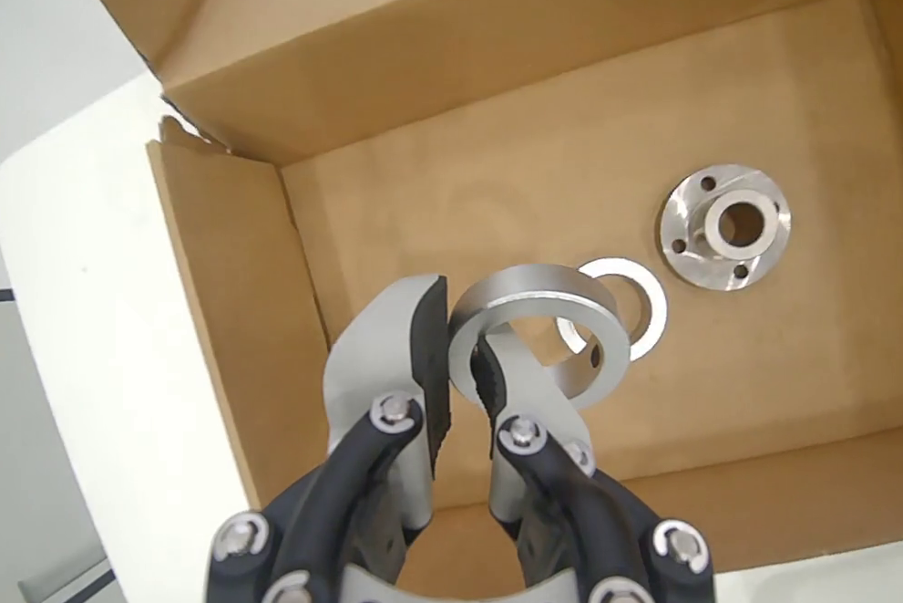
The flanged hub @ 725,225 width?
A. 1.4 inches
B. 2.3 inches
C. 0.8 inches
B
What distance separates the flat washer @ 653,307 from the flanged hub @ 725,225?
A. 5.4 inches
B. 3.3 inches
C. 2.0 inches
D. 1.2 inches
C
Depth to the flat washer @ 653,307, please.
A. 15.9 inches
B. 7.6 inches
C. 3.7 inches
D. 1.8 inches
B
